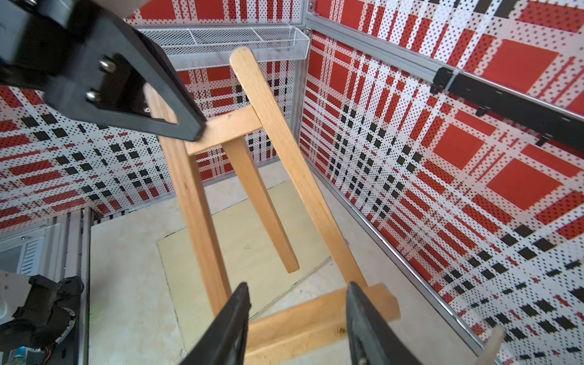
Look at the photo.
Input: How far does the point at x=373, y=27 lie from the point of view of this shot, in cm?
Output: It's about 48.3 centimetres away.
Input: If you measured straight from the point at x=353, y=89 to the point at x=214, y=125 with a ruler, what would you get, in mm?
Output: 534 millimetres or so.
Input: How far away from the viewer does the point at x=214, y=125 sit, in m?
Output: It's 0.159 metres away.
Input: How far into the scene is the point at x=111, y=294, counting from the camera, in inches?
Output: It's roughly 18.8 inches from the lens.
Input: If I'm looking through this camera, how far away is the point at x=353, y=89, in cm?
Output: That's 59.3 centimetres.
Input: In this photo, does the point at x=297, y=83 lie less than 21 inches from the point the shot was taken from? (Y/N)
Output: N
